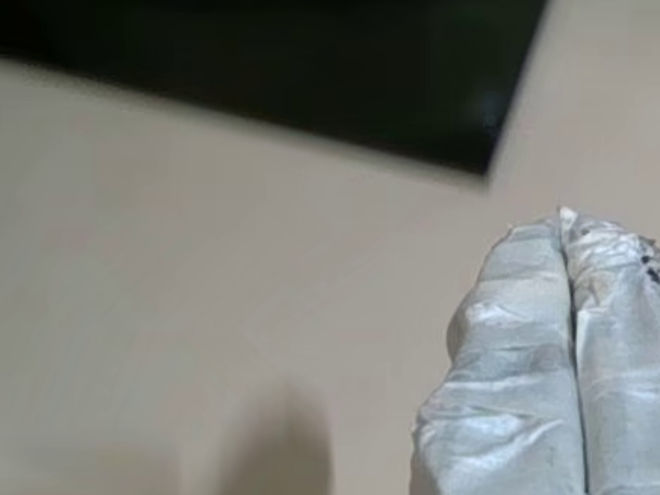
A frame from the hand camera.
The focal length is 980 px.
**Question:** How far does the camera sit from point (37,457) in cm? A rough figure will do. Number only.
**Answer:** 29

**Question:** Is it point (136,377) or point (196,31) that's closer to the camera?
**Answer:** point (136,377)

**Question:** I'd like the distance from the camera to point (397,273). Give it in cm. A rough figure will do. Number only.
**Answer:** 29

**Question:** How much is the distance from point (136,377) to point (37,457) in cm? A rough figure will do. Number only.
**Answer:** 3

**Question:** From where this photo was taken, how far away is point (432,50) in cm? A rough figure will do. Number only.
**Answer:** 32

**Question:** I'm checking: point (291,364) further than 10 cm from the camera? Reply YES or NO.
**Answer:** YES

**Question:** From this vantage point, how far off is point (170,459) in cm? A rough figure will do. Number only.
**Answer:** 28

